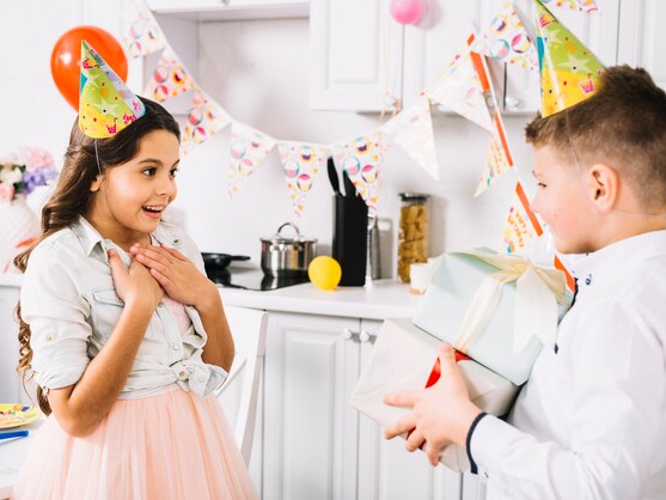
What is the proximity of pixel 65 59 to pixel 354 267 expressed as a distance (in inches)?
41.6

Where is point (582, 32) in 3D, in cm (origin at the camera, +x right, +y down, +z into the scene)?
(64, -56, 231)

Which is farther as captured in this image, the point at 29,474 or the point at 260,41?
the point at 260,41

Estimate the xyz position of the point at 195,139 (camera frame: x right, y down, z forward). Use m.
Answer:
(-0.43, -0.34, 2.81)

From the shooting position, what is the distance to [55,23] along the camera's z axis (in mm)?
3346

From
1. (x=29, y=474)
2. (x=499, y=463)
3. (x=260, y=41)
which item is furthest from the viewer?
(x=260, y=41)

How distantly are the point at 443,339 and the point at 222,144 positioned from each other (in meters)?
1.96

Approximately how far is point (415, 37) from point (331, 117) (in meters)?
0.53

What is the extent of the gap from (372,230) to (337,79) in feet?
1.65

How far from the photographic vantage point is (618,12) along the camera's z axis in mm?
2279

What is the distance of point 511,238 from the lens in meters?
2.35

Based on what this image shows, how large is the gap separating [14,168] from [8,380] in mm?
686

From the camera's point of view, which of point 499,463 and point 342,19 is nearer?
point 499,463

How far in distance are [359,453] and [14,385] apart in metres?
1.19

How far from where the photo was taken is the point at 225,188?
3.12 meters

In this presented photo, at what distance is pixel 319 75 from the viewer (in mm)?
2588

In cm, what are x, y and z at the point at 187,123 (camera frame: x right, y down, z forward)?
(-48, -42, 297)

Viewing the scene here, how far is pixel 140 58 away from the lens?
2.83m

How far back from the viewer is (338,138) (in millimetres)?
2934

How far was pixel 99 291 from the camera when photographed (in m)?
1.46

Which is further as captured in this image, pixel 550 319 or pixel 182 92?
pixel 182 92

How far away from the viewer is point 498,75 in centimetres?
243

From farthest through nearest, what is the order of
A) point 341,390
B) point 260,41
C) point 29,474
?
1. point 260,41
2. point 341,390
3. point 29,474
